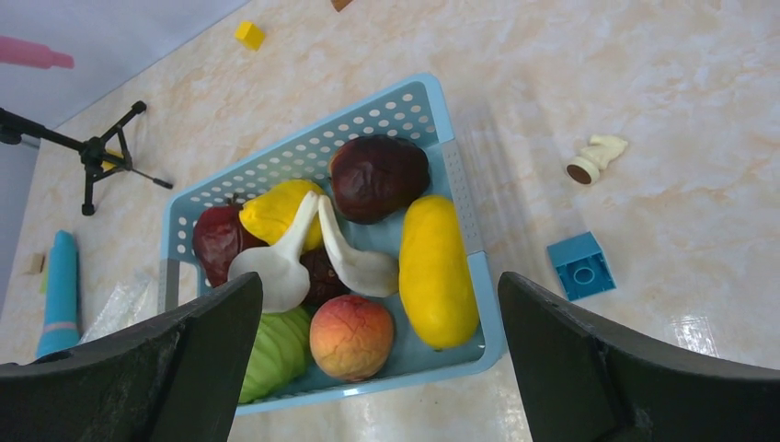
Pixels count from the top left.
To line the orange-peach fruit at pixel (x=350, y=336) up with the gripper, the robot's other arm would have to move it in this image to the right.
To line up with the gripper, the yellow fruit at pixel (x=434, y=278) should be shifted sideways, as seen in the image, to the left.
